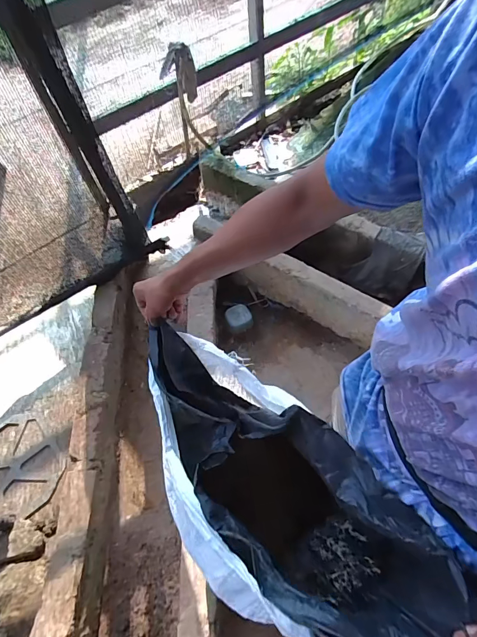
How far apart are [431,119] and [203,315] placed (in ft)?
4.082

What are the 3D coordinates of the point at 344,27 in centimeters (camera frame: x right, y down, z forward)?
(63.0, -173.7, 217.3)

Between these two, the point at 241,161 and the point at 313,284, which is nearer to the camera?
the point at 313,284

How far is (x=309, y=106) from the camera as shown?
7.695ft

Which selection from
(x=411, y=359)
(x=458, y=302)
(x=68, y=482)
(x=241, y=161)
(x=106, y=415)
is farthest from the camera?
(x=241, y=161)

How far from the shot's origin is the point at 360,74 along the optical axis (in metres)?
2.186

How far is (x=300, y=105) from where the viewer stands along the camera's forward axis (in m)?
2.266

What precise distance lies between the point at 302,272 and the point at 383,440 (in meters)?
1.010

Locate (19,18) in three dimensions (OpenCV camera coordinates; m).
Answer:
(-0.538, -0.736, 0.895)

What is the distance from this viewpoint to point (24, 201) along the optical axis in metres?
1.146

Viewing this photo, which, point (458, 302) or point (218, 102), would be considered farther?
point (218, 102)

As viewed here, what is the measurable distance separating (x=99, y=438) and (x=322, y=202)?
116.1 cm

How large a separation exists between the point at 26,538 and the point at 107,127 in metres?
1.636

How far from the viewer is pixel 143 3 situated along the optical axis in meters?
1.359

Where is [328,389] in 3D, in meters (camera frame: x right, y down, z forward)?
(0.355, 0.279, 1.435)

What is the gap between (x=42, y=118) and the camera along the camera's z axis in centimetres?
104.7

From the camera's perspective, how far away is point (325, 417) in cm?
137.9

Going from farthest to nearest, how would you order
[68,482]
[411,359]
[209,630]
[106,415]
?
[106,415], [68,482], [209,630], [411,359]

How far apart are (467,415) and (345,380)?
31.8cm

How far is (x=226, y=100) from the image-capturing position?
2371 millimetres

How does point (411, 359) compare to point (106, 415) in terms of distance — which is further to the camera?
point (106, 415)

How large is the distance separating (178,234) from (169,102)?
60.1 cm

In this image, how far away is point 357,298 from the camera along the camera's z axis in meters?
1.362
